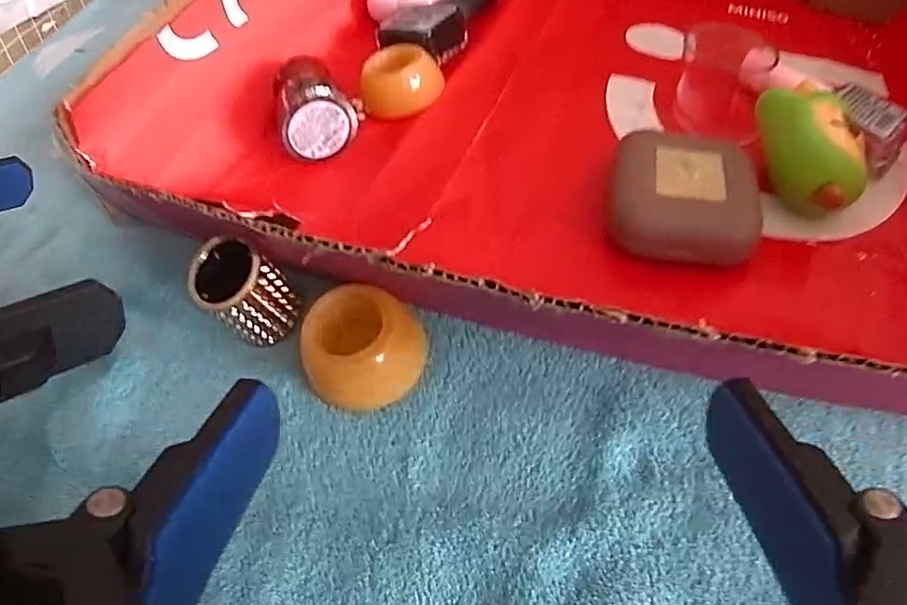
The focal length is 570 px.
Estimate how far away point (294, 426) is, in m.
0.149
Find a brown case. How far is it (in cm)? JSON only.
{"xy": [679, 197], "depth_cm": 16.4}
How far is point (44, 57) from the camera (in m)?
0.390
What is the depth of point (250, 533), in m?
0.127
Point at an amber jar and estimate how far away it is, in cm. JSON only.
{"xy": [362, 345], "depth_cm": 15.5}
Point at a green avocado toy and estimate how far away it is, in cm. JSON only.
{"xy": [806, 149], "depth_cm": 15.9}
